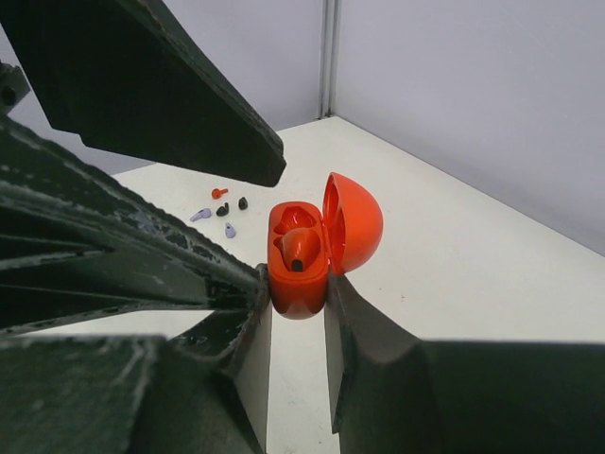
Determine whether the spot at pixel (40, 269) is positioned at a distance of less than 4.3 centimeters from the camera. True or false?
false
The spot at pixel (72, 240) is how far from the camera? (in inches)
2.7 inches
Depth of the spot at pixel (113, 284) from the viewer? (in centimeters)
8.4 centimeters
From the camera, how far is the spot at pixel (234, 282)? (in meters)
0.092 meters
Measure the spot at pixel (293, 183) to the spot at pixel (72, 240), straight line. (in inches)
22.5 inches
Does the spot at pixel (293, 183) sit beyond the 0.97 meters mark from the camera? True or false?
false
